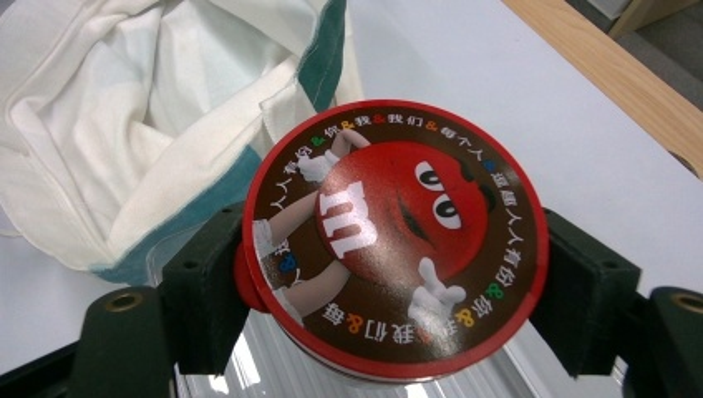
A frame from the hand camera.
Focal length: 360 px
[request] distance from camera to the spot at <204, 174>? [m]
[reply] 0.199 metres from the camera.
[request] What's the camera's distance to the tin located at <398, 241>? [m]
[reply] Looks like 0.077 metres.
[request] How much distance separates the camera from the spot at <120, 50>? [m]
[reply] The depth is 0.300 metres.
[request] From the camera's viewpoint, is the spot at <276, 209> closer in than the spot at <571, 156>?
[reply] Yes
[request] Does the camera see the spot at <461, 100> at a greater distance than the spot at <412, 173>?
[reply] Yes
[request] Length of the straight line joining the tin located at <398, 241> and the spot at <571, 156>? [m]
[reply] roughly 0.266 metres
[request] Distance of the spot at <223, 60> from the lens? [m]
[reply] About 0.316 metres from the camera.
